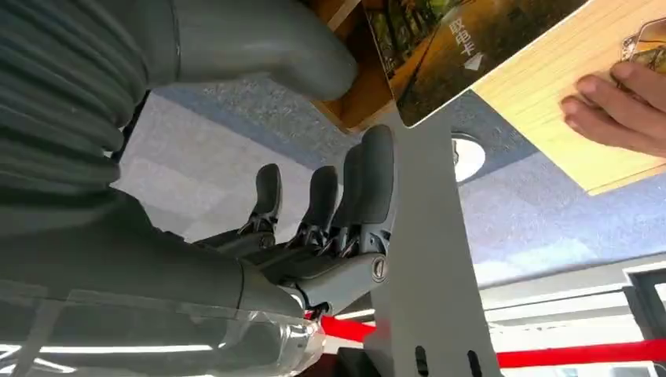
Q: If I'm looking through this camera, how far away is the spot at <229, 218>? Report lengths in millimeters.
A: 2126 mm
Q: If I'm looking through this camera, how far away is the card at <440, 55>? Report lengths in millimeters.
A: 103 mm
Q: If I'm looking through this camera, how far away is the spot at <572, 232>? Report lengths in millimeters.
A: 2087 mm
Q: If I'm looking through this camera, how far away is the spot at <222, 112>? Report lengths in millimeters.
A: 1369 mm
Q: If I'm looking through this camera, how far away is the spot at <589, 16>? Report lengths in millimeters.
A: 238 mm
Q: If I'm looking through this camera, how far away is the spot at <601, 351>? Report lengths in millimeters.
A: 834 mm
